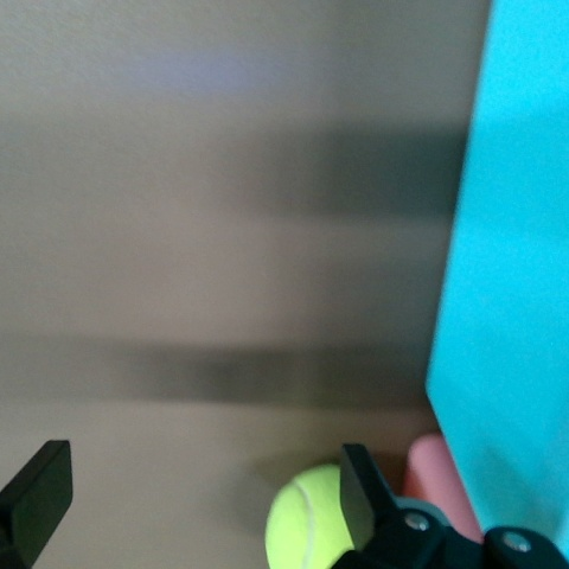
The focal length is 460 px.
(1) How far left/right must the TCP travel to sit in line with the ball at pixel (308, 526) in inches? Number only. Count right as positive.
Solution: 1.6
